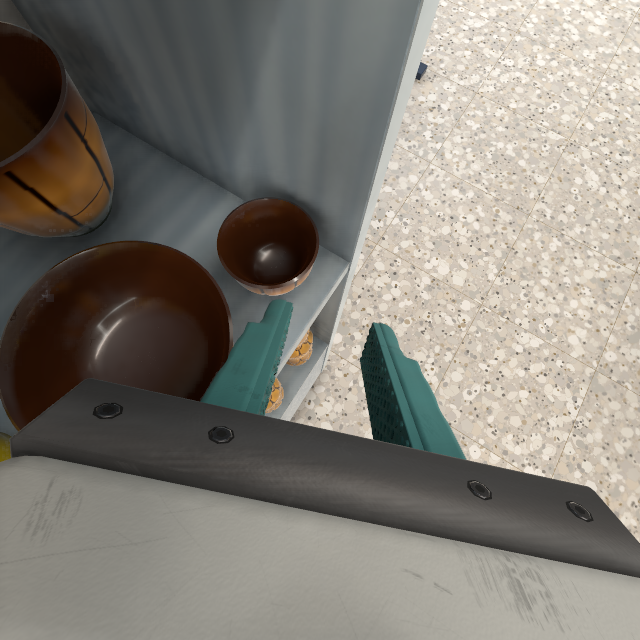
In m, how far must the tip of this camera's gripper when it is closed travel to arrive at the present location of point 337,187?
0.13

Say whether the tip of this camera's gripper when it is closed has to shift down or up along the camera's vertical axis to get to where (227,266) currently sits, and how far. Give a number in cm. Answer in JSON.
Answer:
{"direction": "up", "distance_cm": 5.0}

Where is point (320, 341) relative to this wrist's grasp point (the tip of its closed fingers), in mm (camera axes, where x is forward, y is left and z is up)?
(553, 3, -38)

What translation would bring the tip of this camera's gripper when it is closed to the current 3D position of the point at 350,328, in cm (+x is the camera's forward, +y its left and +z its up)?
(101.2, -9.8, -2.2)

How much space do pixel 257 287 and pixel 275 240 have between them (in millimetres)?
81

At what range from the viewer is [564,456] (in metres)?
1.11

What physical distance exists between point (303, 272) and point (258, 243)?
80 mm

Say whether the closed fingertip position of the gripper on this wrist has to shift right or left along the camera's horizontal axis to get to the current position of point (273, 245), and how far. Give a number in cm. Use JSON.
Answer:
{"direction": "left", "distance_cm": 5.0}

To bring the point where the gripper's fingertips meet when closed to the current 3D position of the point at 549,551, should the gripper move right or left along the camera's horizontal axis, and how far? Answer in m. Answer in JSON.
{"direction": "right", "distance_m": 0.034}

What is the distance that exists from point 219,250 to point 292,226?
0.07m

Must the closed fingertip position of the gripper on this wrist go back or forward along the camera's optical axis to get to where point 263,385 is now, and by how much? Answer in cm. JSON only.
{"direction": "back", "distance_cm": 8.1}

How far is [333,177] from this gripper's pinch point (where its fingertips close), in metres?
0.13

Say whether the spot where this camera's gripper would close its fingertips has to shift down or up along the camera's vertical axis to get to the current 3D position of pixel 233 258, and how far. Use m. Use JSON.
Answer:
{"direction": "up", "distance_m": 0.061}

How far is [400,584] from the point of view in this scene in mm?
47

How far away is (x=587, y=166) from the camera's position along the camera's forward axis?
4.635 feet

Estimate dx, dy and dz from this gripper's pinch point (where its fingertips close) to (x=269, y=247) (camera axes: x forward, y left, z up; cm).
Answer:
(16.7, 5.4, 7.8)

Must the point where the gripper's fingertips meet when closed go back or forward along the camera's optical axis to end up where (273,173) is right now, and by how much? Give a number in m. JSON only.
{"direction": "forward", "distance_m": 0.115}

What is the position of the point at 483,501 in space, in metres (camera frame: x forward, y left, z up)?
(0.066, -0.030, -0.034)

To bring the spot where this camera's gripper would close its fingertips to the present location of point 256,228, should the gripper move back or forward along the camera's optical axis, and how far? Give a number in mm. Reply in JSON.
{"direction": "forward", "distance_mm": 146}

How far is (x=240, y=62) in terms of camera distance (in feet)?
0.71
